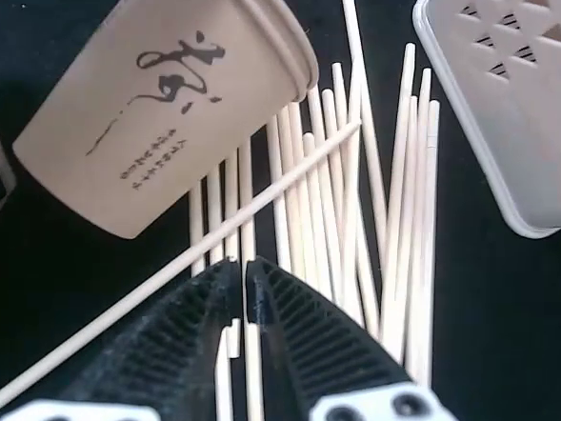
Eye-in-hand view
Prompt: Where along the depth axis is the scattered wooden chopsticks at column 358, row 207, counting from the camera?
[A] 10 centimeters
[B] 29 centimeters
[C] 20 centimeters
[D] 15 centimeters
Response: C

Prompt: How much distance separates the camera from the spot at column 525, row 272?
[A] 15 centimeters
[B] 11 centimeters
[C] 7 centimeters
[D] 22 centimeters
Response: D

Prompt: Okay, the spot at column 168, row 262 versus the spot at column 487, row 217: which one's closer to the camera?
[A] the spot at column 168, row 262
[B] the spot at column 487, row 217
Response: A

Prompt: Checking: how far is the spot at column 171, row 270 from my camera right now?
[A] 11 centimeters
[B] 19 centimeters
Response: B

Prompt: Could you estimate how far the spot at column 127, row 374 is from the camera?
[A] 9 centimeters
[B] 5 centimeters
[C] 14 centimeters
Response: A

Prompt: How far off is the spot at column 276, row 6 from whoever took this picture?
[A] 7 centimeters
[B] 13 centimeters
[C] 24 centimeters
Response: B

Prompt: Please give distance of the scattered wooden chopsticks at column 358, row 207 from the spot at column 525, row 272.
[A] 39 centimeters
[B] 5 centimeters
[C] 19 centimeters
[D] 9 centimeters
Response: D

